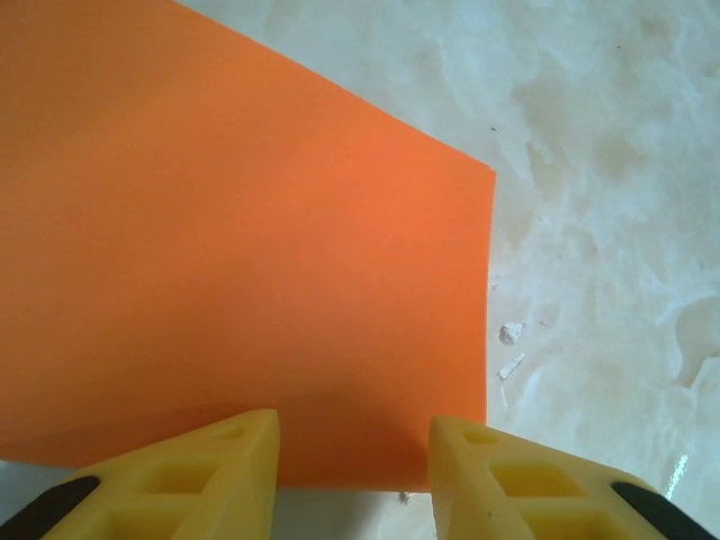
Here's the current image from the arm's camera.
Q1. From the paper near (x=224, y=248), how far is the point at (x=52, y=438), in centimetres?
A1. The distance is about 4.6 centimetres.

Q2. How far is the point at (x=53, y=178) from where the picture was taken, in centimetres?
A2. Around 8.2 centimetres.

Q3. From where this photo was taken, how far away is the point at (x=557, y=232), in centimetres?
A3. Roughly 14.2 centimetres from the viewpoint.

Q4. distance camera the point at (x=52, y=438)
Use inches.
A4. 3.0 inches.

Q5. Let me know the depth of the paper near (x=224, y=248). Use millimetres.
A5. Depth: 94 millimetres.

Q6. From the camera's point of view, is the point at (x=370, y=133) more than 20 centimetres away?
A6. no

